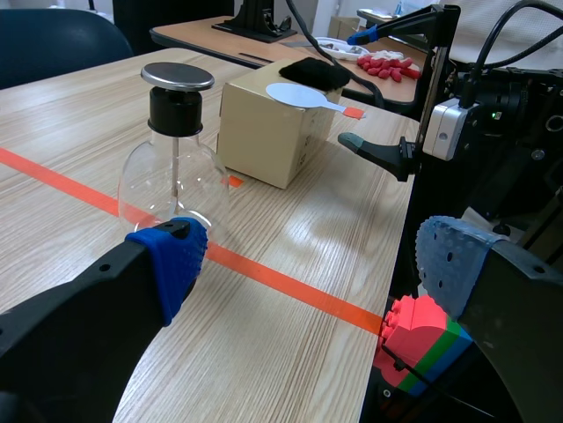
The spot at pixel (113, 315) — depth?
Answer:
~81 millimeters
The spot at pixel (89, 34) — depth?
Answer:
~643 millimeters
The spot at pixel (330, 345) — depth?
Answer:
~270 millimeters
